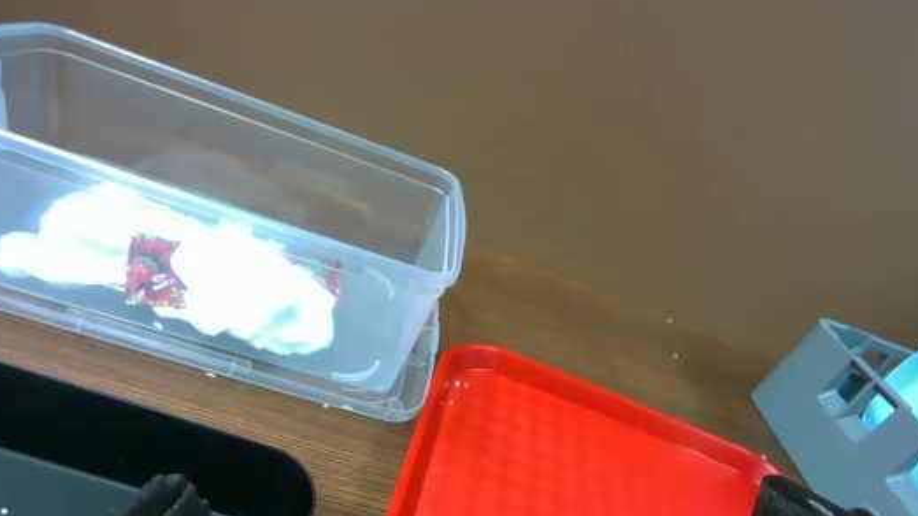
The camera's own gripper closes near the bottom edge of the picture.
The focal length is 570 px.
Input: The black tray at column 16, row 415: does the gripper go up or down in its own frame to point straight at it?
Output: down
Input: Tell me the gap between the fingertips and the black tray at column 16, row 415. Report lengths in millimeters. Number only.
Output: 246
